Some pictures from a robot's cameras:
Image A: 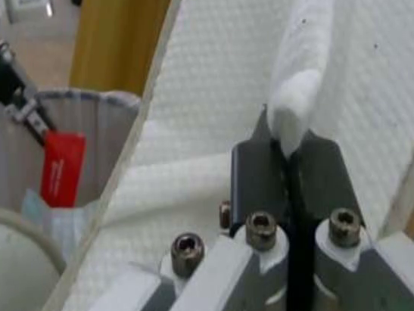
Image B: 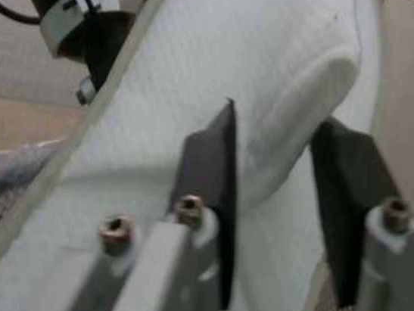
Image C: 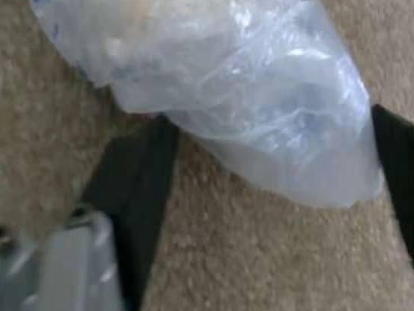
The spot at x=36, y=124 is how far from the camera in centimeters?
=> 12.7 cm
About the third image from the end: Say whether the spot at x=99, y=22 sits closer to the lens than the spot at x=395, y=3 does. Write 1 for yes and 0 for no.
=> 0
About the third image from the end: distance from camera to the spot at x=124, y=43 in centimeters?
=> 83.9 cm
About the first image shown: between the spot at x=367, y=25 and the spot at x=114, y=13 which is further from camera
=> the spot at x=114, y=13
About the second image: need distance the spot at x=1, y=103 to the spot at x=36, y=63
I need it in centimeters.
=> 25.5 cm
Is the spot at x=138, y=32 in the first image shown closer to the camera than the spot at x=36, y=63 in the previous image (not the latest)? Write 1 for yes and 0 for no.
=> 1
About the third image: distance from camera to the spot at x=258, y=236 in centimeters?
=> 15.6 cm
